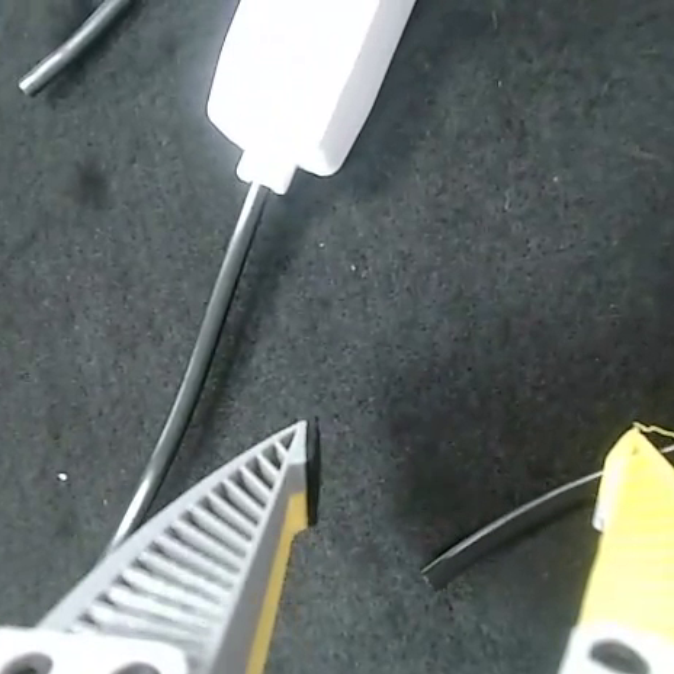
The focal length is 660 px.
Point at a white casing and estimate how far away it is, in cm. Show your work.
Location: (301, 68)
Opposite edges: (223, 48), (370, 106)
Apparent span = √((370 - 223)² + (106 - 48)²) = 158 px
Actual span ≈ 3.2 cm
Depth = focal length · actual span / apparent span = 660 · 3.2 / 158 = 13.4 cm
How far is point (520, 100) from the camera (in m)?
0.136
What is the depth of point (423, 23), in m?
0.144
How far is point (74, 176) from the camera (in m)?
0.172
